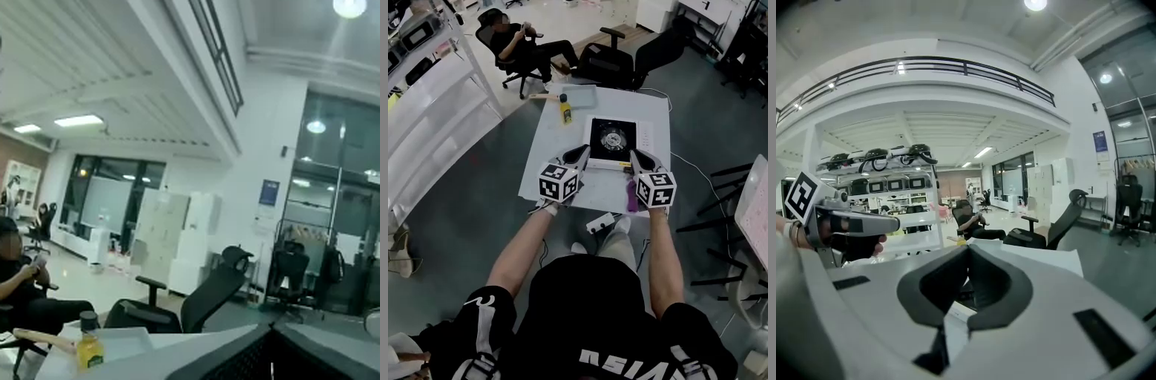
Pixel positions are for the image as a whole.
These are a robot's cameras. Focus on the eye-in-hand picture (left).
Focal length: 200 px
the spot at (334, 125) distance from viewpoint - 3.33 meters
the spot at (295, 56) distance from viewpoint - 3.32 meters
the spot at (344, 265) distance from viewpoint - 2.58 meters
